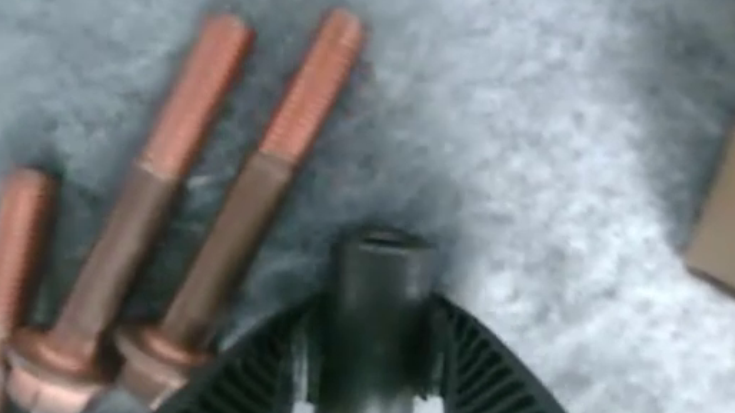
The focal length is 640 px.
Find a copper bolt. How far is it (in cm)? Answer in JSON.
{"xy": [59, 369], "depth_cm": 10.5}
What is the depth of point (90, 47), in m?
0.108
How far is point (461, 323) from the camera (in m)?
0.105
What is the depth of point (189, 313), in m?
0.108
